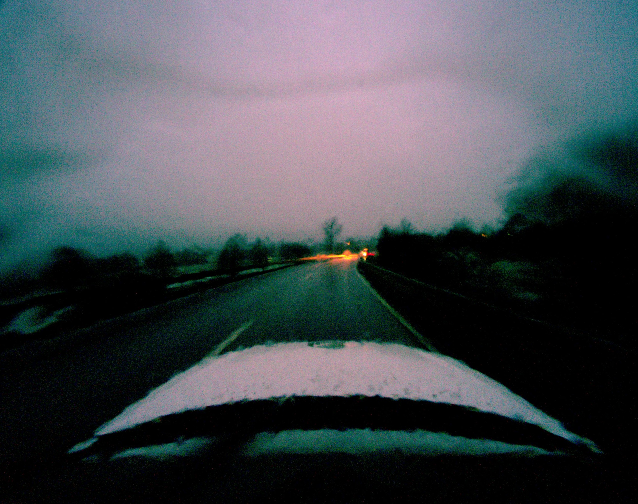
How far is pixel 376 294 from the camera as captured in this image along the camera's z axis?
8544 millimetres

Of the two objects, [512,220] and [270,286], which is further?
[270,286]

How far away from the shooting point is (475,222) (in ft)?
72.5

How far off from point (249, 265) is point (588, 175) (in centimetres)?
1551

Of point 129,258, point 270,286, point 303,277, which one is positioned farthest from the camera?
point 129,258

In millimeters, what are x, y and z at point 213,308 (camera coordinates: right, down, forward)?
(-2998, 1572, 6530)

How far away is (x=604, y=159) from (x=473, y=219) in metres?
17.1

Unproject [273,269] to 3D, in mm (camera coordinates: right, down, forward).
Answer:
(-4460, 1683, 21091)

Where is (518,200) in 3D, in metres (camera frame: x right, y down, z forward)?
(6.25, -1.58, 7.64)

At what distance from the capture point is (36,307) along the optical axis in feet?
15.3

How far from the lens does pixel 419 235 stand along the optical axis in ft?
77.0

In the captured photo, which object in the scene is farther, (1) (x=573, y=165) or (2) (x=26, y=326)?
(1) (x=573, y=165)

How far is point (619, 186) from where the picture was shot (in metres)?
5.52

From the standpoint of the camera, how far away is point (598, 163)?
6437mm

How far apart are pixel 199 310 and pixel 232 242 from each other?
7709cm

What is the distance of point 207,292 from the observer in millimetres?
9539

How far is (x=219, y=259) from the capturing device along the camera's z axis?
34.0 m

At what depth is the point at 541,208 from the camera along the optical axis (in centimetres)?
740

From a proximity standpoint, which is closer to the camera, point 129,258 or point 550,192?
point 550,192

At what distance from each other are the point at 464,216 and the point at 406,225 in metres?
20.0

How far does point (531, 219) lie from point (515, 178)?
62.7 inches

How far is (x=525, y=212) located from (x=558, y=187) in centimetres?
101

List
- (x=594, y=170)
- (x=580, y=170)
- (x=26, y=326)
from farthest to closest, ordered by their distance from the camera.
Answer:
(x=594, y=170) → (x=580, y=170) → (x=26, y=326)
